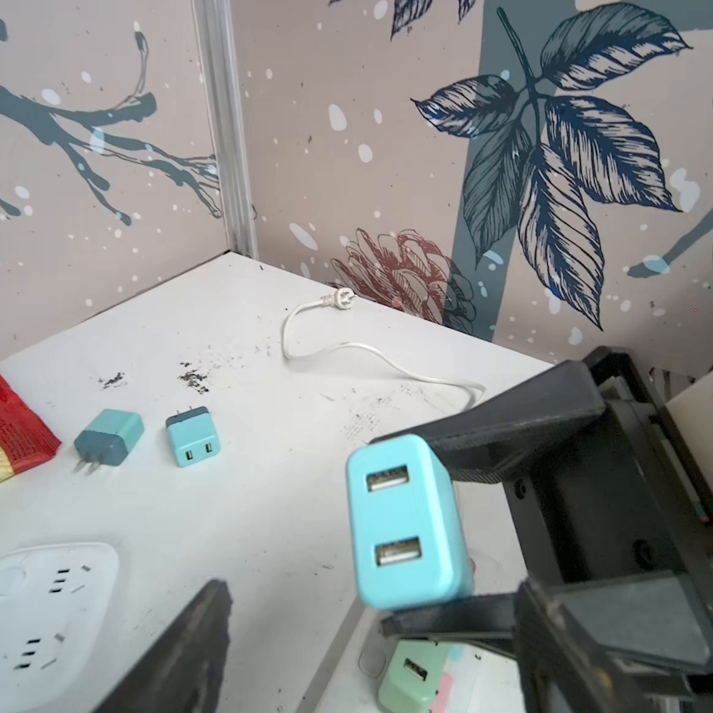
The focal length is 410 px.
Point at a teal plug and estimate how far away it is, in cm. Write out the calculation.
Location: (109, 438)
Edge pixels: (88, 424), (124, 459)
Span in pixels = sqrt((124 - 88)^2 + (459 - 424)^2) = 50 px
Physical span: about 4.7 cm
Depth = focal length * physical span / span in pixels = 410 * 4.7 / 50 = 38.5 cm
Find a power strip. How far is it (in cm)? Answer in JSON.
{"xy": [10, 648], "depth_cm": 25.4}
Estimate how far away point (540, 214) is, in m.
0.53
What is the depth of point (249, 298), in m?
0.65
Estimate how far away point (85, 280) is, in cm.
60.2
